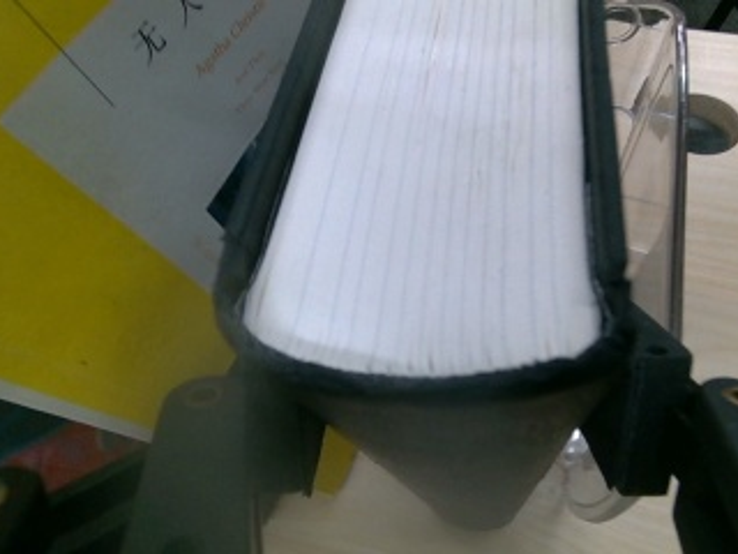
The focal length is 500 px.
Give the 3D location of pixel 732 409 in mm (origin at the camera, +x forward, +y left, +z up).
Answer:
(64, -49, -18)

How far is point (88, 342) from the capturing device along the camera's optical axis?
0.11 metres

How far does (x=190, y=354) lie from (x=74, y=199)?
0.170 feet

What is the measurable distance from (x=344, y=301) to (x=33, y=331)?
7.2 centimetres

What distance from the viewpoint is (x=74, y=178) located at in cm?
10.0

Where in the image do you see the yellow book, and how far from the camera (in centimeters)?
(14, 231), 9.4 centimeters

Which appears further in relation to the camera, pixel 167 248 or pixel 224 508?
pixel 167 248

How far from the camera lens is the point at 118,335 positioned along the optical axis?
11.7 centimetres

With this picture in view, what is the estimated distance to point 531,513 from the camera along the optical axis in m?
0.22

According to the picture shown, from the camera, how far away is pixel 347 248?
7.0 cm

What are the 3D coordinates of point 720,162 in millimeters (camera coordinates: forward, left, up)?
(285, -210, 68)

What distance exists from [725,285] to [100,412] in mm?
286

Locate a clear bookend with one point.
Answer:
(646, 174)

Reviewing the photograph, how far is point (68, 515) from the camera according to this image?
6.7 centimetres

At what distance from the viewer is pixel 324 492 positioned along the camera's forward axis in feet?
0.78

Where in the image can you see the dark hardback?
[434, 197]

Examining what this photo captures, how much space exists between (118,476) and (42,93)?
67 millimetres

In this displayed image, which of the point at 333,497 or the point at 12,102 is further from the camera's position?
the point at 333,497

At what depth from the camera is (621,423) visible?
7.7 centimetres
